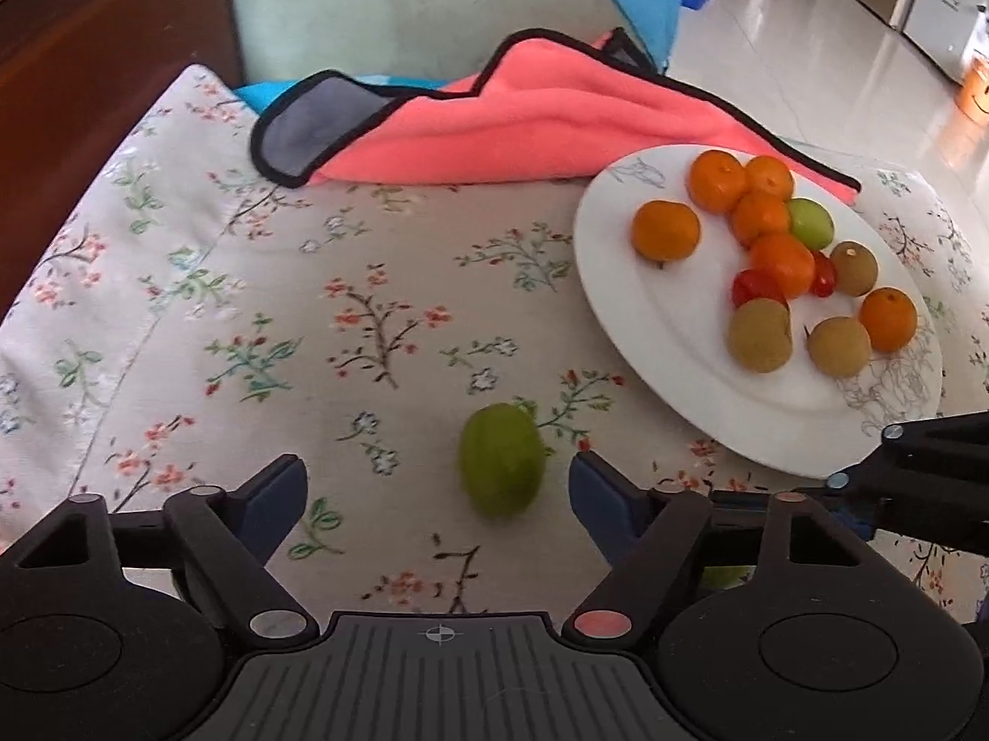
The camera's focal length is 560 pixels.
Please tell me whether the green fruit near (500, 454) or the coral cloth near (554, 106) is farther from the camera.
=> coral cloth
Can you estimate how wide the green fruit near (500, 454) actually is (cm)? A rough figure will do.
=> 3
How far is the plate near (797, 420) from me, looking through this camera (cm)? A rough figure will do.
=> 19
